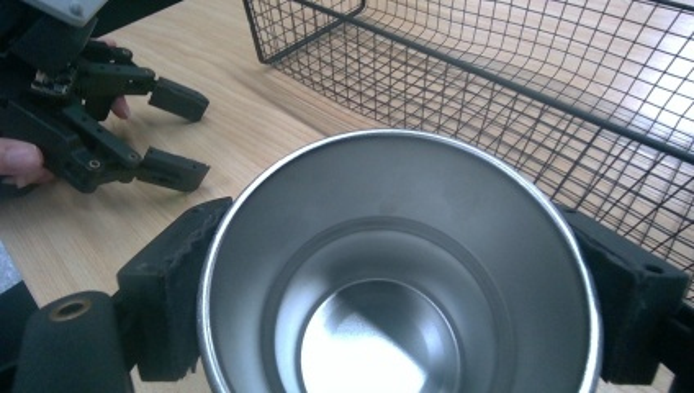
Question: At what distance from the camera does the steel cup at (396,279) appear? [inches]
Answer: 4.2 in

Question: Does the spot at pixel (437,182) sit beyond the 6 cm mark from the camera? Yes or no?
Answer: Yes

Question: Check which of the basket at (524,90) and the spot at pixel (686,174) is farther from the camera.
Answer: The spot at pixel (686,174)

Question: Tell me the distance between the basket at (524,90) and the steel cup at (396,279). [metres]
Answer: 0.119 m

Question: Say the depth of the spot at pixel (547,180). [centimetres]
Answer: 23.4 cm

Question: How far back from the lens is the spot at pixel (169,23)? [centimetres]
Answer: 42.2 cm

